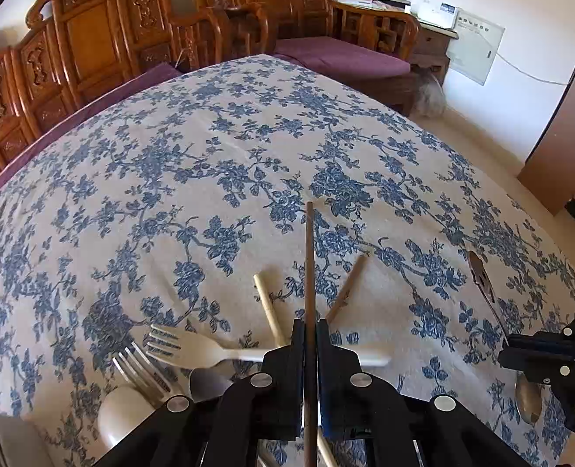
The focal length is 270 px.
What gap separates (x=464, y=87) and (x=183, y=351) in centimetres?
183.3

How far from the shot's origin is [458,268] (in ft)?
0.636

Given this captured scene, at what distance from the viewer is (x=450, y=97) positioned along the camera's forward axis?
1.322 meters

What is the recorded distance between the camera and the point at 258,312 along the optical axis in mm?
175

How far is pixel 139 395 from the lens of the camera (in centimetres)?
13.0

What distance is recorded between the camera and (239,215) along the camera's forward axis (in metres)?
0.228

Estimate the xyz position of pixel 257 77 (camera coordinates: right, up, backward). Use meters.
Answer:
(-0.059, 0.288, -0.434)

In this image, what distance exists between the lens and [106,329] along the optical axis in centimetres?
16.3

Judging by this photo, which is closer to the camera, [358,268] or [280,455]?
[280,455]

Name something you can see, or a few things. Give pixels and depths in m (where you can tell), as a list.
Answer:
- white spoon (120, 413): 0.109 m
- dark chopstick (309, 269)
- cream plastic fork (188, 348): 0.159 m
- pale chopstick (269, 308): 0.173 m
- metal fork (136, 370): 0.147 m

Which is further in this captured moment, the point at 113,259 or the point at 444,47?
the point at 444,47

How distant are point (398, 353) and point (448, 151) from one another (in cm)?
28.1

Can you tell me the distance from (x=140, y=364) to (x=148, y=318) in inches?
1.36

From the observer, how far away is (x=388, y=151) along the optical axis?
29.0cm

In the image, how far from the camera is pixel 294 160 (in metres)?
0.273

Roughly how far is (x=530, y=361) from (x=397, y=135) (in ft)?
0.978

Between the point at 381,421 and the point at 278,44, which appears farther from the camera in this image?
the point at 278,44

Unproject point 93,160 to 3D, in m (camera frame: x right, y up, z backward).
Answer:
(-0.276, 0.111, -0.299)
